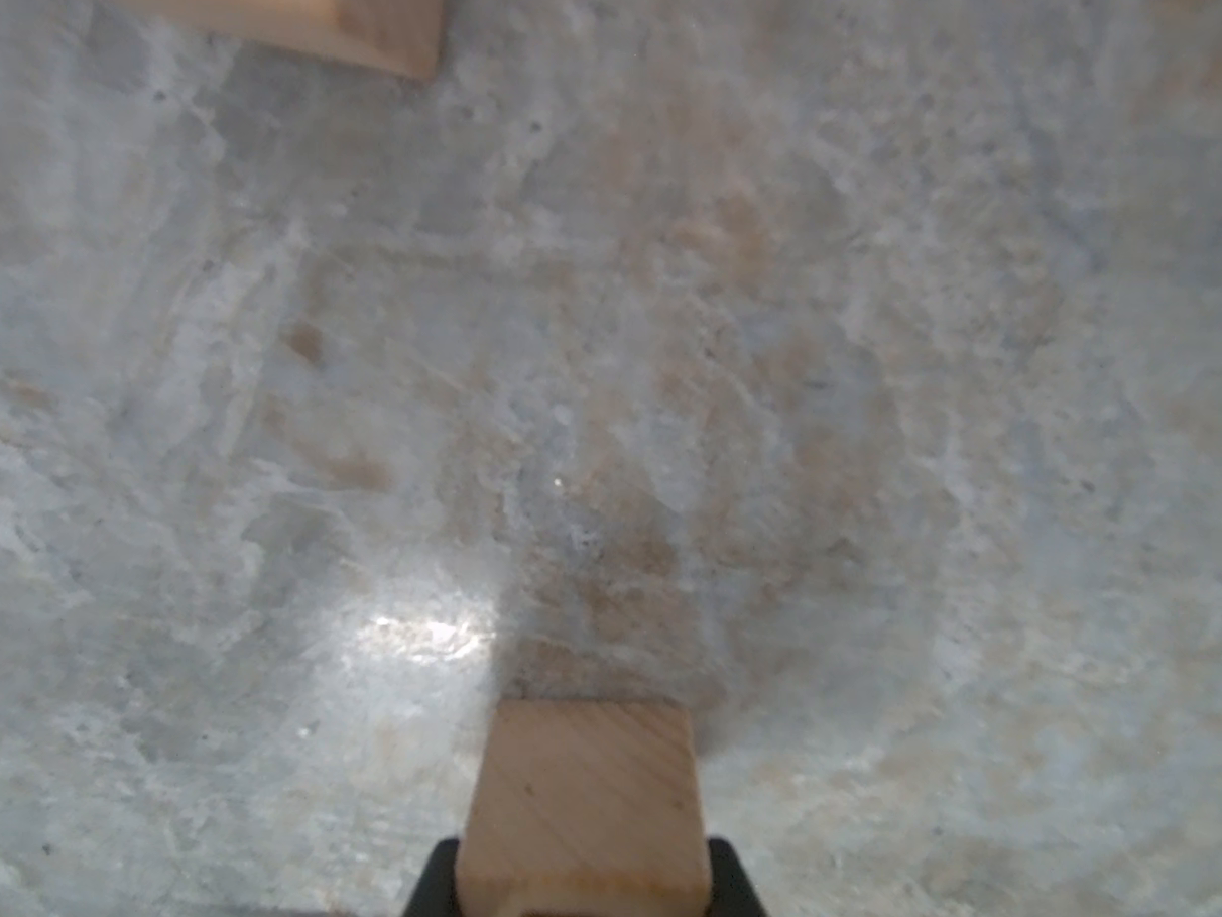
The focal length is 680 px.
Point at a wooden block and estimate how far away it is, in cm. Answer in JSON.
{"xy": [583, 848], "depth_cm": 8.3}
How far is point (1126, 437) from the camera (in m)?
0.088
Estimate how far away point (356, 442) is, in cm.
9.3
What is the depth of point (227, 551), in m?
0.100
